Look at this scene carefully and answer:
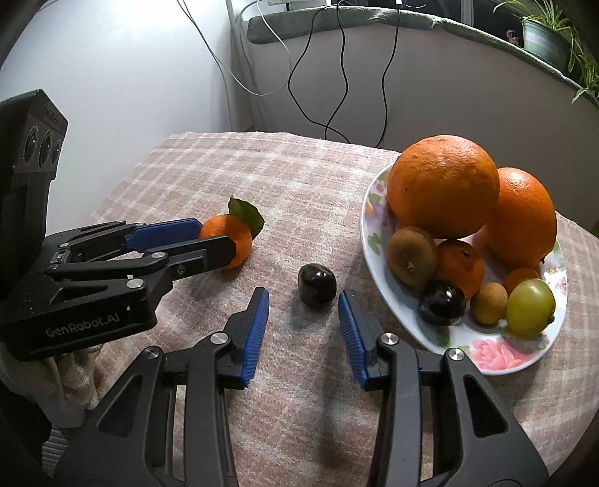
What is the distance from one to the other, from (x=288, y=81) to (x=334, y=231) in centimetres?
45.9

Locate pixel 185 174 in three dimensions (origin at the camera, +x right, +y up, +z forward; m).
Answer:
(-0.143, 0.077, 0.251)

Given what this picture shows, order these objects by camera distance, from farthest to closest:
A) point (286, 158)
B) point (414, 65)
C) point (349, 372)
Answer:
point (414, 65), point (286, 158), point (349, 372)

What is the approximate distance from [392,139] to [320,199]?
1.336 ft

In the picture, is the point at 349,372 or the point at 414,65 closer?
the point at 349,372

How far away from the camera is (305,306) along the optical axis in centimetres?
13.7

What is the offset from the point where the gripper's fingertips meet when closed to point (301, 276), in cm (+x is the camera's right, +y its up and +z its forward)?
(-0.1, 1.4, 0.0)

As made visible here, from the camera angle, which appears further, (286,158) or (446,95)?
(446,95)

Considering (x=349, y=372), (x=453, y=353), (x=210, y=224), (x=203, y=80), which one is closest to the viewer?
(x=453, y=353)

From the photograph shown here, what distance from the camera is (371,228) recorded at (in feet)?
0.427

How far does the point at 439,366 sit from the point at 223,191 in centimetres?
22.0

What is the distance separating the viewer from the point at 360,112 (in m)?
0.455

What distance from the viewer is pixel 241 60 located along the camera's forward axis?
451 mm

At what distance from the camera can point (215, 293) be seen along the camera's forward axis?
14.8 cm

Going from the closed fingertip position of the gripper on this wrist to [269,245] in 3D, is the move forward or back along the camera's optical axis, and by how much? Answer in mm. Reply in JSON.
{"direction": "forward", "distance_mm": 40}

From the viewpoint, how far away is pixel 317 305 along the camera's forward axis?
129 mm

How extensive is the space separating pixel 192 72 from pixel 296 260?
474 mm

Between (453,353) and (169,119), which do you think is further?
(169,119)

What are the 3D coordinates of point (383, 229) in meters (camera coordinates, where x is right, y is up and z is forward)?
(0.050, 0.005, 0.135)

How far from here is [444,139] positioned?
0.350 ft

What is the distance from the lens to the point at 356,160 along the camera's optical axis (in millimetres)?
227

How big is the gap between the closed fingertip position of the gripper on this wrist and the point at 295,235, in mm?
58

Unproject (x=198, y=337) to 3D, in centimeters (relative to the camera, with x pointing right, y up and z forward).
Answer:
(-6.6, -6.5, 12.8)

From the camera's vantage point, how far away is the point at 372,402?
96mm

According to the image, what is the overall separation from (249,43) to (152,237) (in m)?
0.547

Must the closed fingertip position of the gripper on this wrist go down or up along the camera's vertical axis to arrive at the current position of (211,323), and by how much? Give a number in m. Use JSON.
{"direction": "down", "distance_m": 0.020}

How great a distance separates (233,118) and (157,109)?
0.240m
